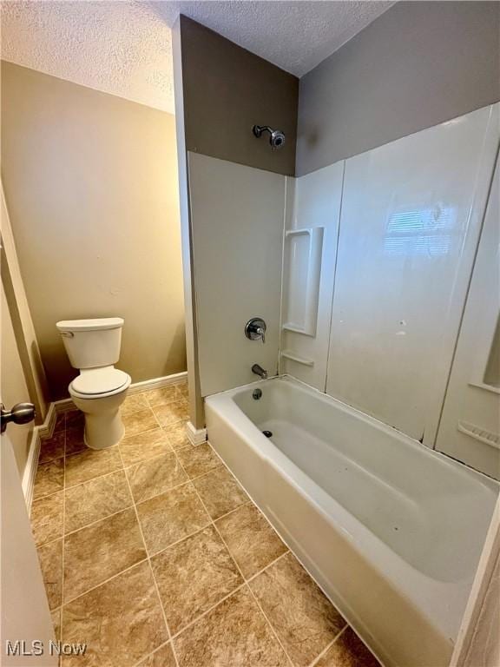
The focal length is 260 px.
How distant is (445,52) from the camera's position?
102 centimetres

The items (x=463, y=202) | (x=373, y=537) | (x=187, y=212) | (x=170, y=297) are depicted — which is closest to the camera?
(x=373, y=537)

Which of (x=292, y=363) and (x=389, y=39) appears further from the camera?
(x=292, y=363)

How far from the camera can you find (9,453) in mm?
570

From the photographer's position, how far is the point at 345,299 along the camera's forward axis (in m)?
1.51

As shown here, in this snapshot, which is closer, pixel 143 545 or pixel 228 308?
pixel 143 545

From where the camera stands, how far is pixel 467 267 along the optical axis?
1036 millimetres

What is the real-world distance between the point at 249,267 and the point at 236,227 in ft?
0.81

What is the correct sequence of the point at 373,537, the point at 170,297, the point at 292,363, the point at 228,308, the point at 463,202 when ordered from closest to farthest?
the point at 373,537 → the point at 463,202 → the point at 228,308 → the point at 292,363 → the point at 170,297

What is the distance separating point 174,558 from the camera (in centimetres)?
107

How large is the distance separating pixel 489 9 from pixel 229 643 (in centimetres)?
236

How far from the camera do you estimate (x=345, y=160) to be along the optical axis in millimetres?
1407

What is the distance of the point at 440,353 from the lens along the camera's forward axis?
116 cm

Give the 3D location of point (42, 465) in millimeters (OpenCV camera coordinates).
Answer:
(-1241, 785, 1530)

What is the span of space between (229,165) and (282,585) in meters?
1.99

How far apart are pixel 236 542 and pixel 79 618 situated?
1.94ft

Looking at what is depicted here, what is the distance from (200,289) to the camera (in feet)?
4.93

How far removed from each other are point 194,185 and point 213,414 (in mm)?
1317

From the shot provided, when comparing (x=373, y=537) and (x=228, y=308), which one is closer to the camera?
(x=373, y=537)

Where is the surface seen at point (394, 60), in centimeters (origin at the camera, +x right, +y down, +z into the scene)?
(66, -124, 116)

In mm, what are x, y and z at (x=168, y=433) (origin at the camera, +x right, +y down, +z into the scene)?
(-581, 718, 1835)

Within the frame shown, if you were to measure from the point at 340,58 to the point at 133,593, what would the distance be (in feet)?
8.65

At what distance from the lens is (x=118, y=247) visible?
6.66 ft
